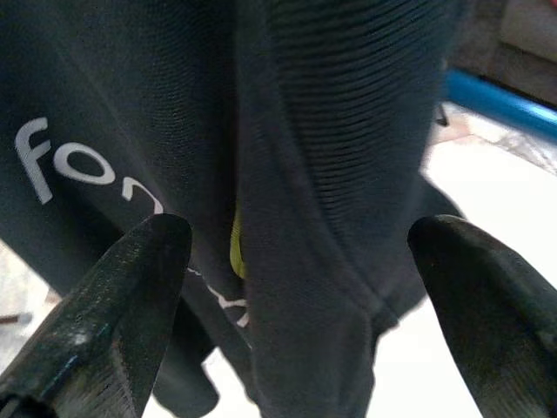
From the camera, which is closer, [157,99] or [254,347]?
[157,99]

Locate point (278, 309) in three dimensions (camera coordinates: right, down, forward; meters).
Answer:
(-0.001, 0.030, 0.102)

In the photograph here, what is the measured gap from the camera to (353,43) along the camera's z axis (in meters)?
0.060

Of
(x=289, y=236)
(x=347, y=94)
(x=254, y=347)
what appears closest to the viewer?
(x=347, y=94)

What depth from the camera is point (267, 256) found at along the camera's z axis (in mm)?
93

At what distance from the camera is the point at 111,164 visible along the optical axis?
5.73 inches

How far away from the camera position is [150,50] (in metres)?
0.073

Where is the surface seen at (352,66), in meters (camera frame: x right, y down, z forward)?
(0.013, -0.025, 0.062)

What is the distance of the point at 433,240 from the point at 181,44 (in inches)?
2.96

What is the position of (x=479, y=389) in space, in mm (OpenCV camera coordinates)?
(39, 36, 69)

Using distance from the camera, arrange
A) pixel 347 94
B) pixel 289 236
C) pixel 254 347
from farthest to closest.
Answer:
pixel 254 347 → pixel 289 236 → pixel 347 94

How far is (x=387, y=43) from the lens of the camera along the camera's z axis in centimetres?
6.2

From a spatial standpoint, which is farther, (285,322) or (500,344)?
(285,322)

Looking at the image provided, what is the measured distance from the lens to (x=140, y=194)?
0.150 metres

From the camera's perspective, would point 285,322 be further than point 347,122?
Yes

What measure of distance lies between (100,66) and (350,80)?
58 mm

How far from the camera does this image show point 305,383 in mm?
131

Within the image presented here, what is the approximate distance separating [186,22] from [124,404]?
0.237ft

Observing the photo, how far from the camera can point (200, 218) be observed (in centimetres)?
10.4

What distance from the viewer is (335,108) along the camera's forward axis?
0.066 m

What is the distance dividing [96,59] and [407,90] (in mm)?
70

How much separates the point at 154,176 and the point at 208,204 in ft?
0.057

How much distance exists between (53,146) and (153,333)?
0.116 m
